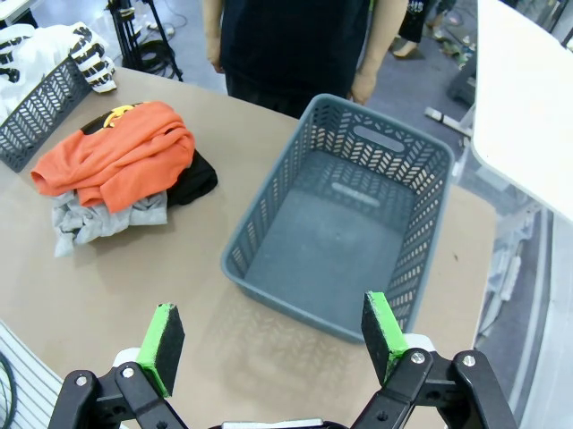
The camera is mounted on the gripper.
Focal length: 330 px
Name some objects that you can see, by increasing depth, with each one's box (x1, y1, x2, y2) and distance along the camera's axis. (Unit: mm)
1. gray cloth: [52, 191, 167, 257], 389 mm
2. orange sweatshirt: [31, 102, 194, 213], 416 mm
3. black garment: [167, 150, 218, 207], 487 mm
4. gray plastic basket: [0, 57, 90, 172], 495 mm
5. gray plastic basket: [222, 95, 454, 341], 518 mm
6. black garment: [221, 0, 370, 97], 614 mm
7. white table: [472, 0, 573, 220], 664 mm
8. black garment: [226, 72, 312, 119], 771 mm
9. black tripod: [107, 0, 183, 81], 1093 mm
10. black garment: [398, 0, 431, 43], 1860 mm

